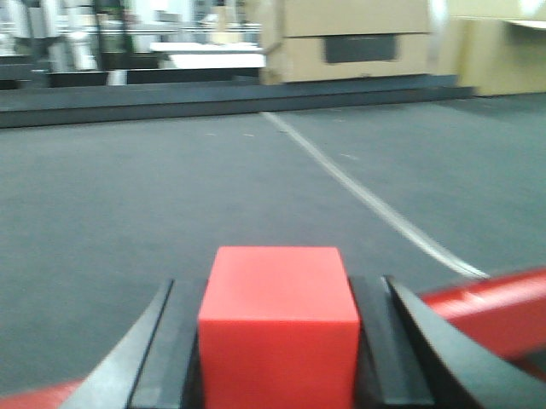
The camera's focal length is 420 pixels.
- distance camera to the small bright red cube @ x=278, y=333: 9.0cm
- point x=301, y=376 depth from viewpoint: 9.3cm
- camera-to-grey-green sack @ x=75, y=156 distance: no grey-green sack visible
